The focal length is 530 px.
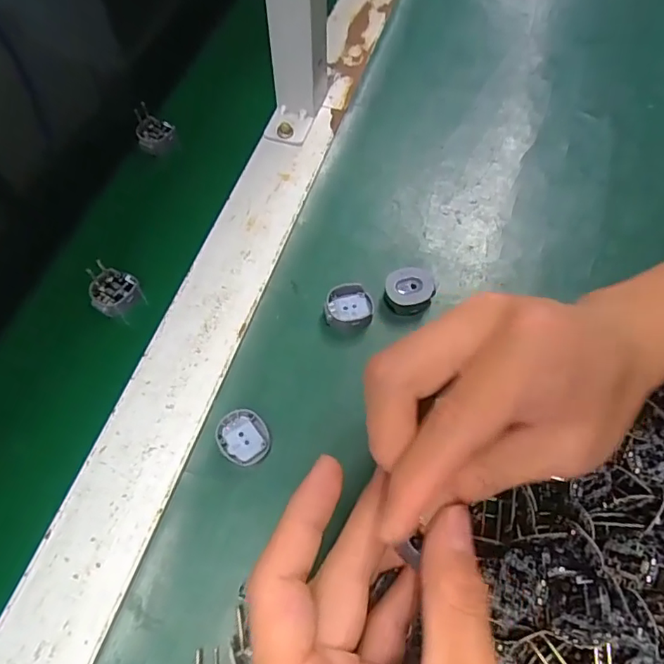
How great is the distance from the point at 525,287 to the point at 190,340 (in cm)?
20.6

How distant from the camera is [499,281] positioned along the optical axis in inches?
12.86

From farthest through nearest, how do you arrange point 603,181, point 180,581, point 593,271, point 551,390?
point 603,181 > point 593,271 > point 180,581 > point 551,390

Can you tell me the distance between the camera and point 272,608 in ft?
0.499

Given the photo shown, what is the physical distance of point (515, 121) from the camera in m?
0.391

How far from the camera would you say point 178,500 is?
10.47 inches

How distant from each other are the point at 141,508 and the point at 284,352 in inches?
4.34

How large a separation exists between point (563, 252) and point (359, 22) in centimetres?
26.9

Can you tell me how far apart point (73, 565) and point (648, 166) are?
17.01 inches

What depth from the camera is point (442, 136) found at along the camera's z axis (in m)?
0.386

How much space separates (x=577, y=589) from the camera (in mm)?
232

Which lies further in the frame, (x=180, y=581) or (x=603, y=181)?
(x=603, y=181)

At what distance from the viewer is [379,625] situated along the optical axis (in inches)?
7.44

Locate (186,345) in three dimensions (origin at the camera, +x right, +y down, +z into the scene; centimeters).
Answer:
(-8.4, 0.8, 30.6)

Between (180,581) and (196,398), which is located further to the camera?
(196,398)

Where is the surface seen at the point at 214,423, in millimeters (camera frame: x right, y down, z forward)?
(-63, 49, 283)

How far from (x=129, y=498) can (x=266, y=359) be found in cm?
10.1

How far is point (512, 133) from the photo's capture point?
0.386 metres

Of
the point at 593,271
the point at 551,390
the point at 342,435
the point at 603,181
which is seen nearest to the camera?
the point at 551,390

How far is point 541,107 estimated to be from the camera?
396 mm

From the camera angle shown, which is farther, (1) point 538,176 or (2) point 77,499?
(1) point 538,176

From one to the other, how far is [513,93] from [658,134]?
0.355 feet

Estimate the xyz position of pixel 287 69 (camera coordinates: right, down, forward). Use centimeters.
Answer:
(-3.1, -18.1, 36.6)
